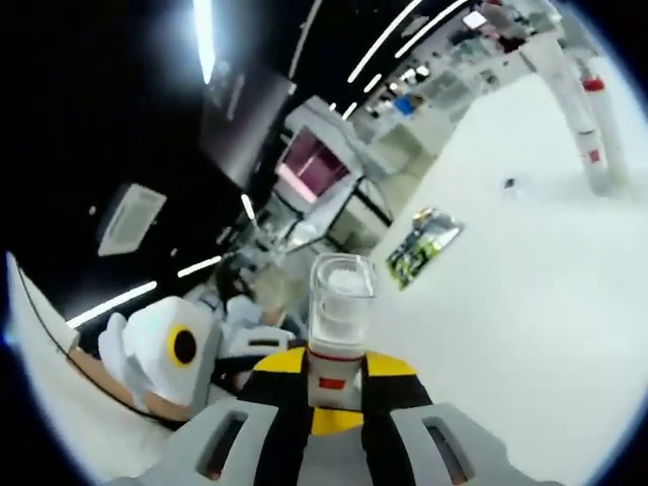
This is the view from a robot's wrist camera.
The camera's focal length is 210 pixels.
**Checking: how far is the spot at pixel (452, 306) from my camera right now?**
approx. 23.6 centimetres

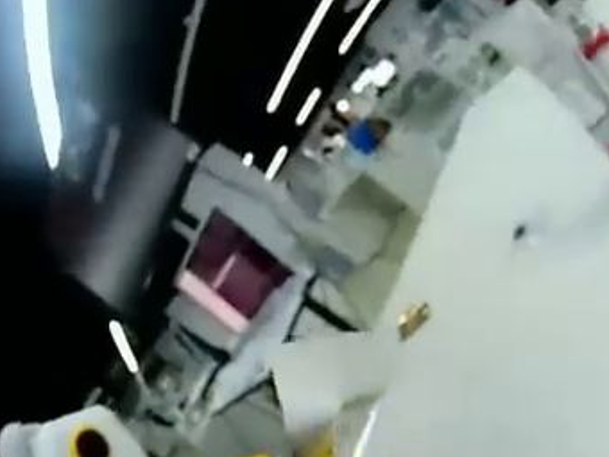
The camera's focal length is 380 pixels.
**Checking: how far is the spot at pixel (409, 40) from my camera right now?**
approx. 451.7 centimetres

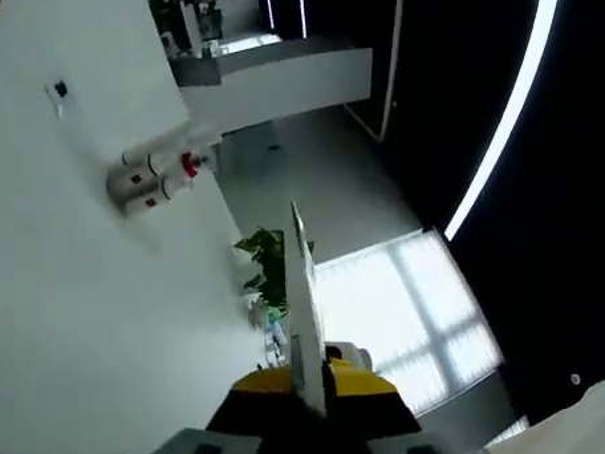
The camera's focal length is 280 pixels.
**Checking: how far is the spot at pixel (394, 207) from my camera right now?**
approx. 310.8 centimetres

